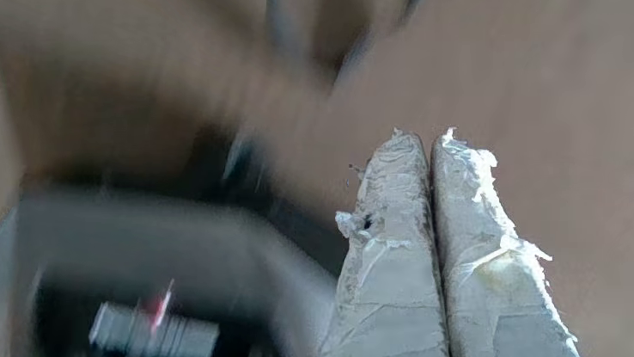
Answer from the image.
Query: How far from the camera would you say point (129,273) is (inches)? Number only.
Result: 21.3
Query: How far from the camera would you say point (301,59) is (inches)? Number only.
Result: 26.9
Query: How far from the camera would you say point (278,34) is (inches)? Number only.
Result: 26.8
